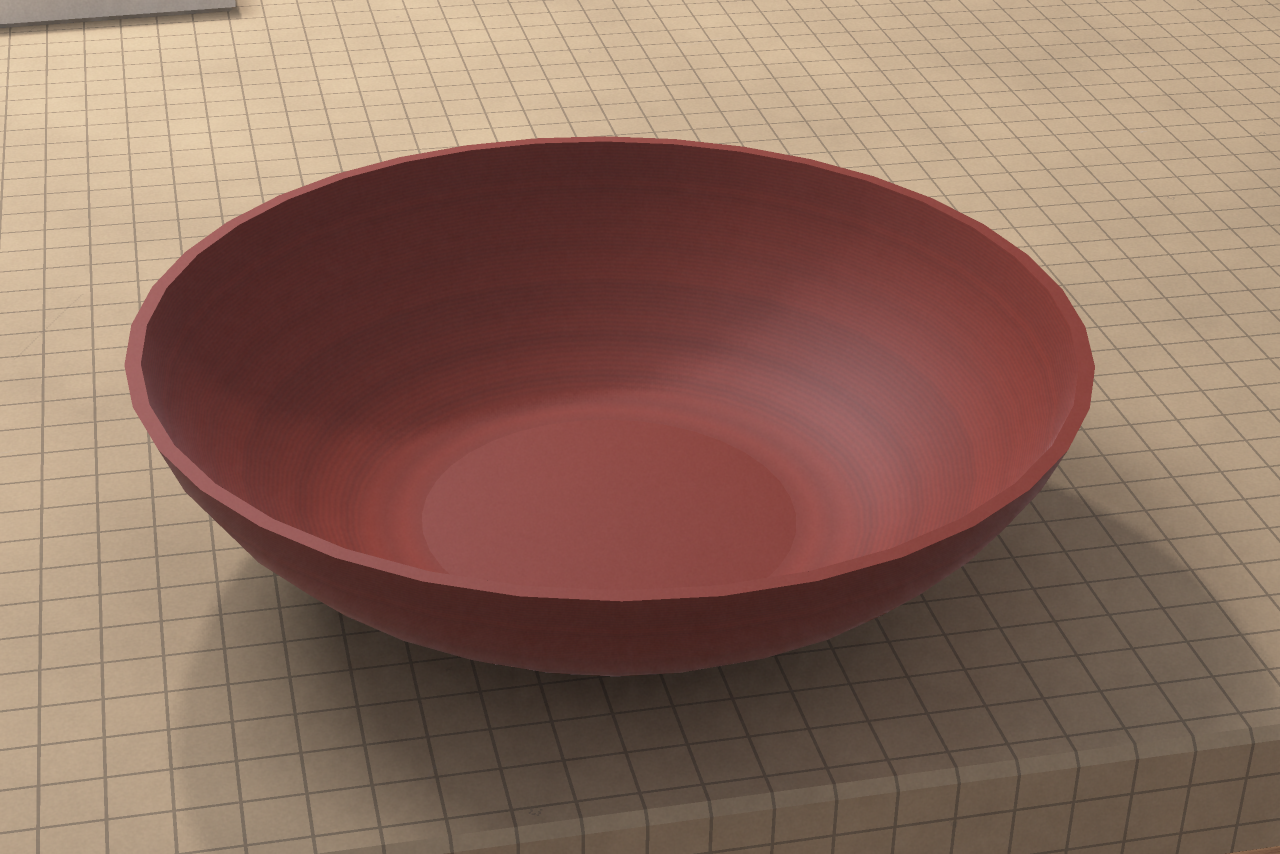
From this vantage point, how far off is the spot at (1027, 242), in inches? 22.7 inches
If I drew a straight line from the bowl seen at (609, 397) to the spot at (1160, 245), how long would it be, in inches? 6.7 inches
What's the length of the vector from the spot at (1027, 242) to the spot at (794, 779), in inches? 9.0 inches
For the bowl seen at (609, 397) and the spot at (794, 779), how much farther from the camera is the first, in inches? 4.1 inches
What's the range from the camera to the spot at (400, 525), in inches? 17.6 inches
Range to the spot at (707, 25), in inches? 27.9 inches
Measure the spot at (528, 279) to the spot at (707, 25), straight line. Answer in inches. 9.0 inches
